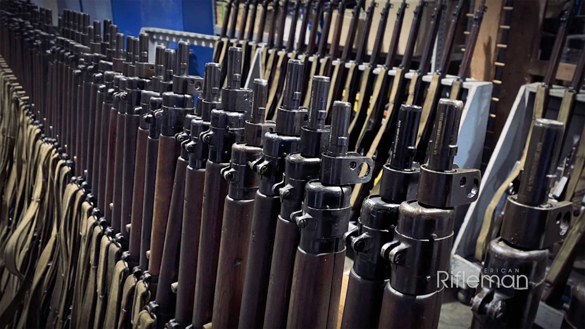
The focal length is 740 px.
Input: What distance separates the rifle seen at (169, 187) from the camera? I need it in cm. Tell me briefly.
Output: The z-distance from the camera to the rifle seen at (169, 187) is 100.5 cm.
